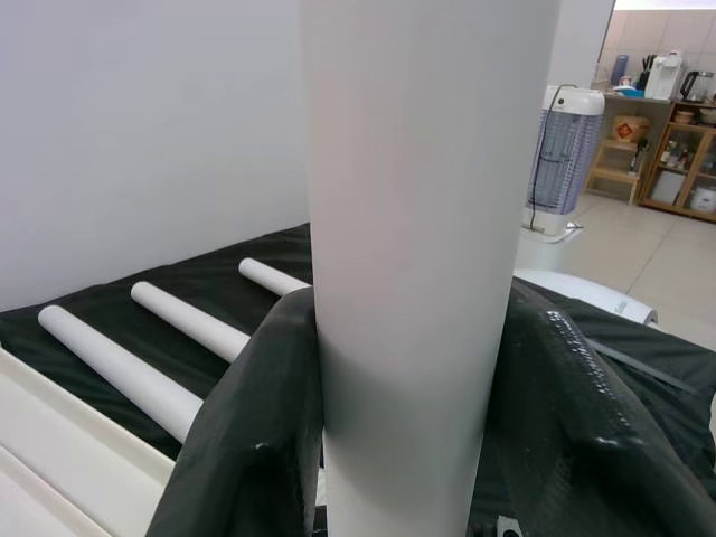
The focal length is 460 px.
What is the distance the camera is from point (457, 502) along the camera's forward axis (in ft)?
0.283

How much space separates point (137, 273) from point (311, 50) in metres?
0.637

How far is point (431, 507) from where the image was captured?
8.3 centimetres

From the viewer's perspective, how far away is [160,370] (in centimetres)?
43.6

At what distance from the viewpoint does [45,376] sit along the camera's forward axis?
424 millimetres

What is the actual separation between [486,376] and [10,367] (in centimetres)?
49.9

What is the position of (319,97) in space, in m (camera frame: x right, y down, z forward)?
(-0.007, -0.023, 0.062)

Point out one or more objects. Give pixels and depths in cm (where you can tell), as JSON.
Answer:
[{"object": "tower fan", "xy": [564, 158]}, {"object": "white table leg", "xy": [425, 224], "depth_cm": 6.0}]

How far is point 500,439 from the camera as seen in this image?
0.078m

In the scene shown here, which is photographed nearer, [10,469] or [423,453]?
[423,453]

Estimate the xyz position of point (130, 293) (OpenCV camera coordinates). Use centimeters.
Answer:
(-30.1, 3.7, 57.4)

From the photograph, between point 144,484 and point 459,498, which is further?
point 144,484

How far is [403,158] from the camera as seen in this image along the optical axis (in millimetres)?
58

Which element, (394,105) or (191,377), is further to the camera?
(191,377)

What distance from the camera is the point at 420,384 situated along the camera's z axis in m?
0.068

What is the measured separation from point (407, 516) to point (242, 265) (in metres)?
0.606

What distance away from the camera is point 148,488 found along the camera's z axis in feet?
1.008

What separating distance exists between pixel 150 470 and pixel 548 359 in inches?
13.20
